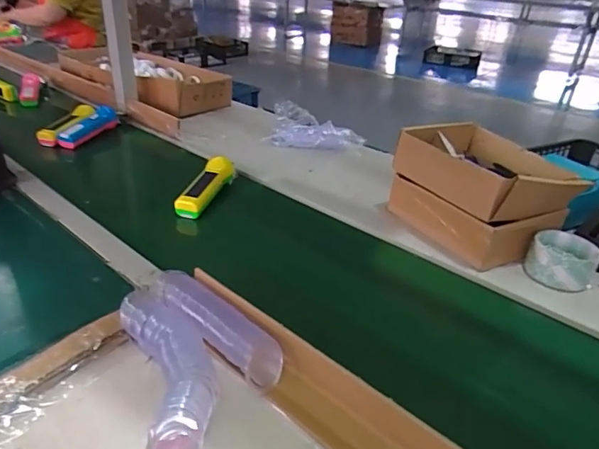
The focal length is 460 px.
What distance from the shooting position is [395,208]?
81.6cm

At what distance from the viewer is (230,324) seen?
501mm

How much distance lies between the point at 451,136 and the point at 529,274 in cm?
30.6

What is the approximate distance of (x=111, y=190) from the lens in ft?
3.350

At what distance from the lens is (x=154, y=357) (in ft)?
1.600

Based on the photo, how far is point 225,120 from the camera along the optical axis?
121.5 centimetres

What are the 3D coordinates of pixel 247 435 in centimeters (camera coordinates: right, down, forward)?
(-4.9, 19.7, 43.0)

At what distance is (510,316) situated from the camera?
62.1cm

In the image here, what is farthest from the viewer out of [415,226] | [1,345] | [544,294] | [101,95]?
[101,95]

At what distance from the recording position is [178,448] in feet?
1.330

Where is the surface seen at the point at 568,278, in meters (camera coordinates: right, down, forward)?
(0.367, 0.074, 0.660)

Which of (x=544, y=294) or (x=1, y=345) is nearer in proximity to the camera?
(x=1, y=345)

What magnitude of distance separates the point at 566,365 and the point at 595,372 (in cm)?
3.0

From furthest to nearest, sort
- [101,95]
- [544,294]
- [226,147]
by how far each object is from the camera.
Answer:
1. [101,95]
2. [226,147]
3. [544,294]

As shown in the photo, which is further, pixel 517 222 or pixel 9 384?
pixel 517 222

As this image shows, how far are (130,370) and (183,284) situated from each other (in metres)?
0.113

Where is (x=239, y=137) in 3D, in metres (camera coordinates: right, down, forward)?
(-0.142, -0.205, 1.088)

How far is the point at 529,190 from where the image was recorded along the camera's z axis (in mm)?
657

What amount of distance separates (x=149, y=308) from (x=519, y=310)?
18.71 inches

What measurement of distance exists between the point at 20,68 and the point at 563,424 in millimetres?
1784

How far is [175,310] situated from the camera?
517 millimetres

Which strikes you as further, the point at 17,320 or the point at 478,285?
the point at 478,285

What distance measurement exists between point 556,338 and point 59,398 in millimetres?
568
